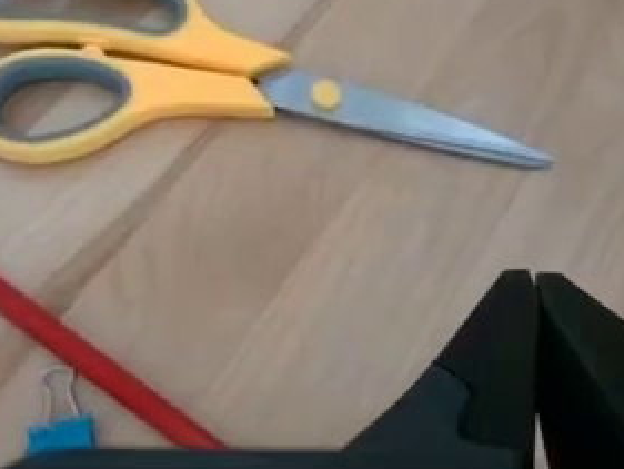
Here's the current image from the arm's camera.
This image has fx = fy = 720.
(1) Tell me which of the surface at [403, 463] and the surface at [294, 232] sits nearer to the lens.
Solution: The surface at [403, 463] sits closer.
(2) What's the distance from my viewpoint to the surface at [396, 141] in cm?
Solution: Depth: 24.2 cm.
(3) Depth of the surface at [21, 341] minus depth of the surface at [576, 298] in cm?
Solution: It's 13.0 cm farther away.
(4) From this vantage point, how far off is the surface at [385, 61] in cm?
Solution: Close to 25.3 cm.
